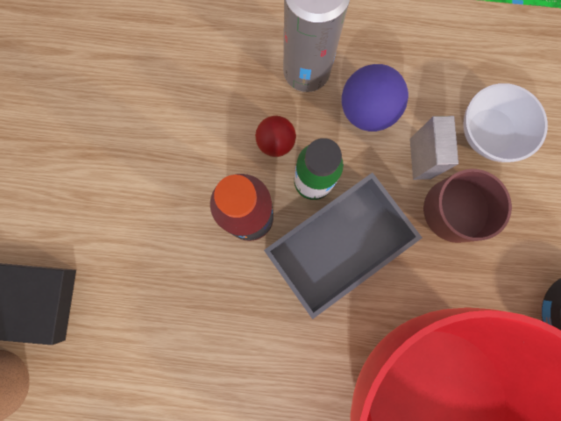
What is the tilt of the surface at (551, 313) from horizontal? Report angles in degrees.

90

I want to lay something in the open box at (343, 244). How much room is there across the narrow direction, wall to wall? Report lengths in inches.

3

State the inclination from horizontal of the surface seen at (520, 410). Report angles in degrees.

60

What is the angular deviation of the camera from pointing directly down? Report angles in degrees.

8

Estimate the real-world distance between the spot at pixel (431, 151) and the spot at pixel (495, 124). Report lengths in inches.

5

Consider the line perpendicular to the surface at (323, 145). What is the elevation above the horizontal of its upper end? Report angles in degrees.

90

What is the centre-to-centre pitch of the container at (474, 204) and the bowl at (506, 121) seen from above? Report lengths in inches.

4

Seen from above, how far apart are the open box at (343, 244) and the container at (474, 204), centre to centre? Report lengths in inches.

5

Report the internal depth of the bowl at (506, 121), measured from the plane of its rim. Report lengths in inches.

1

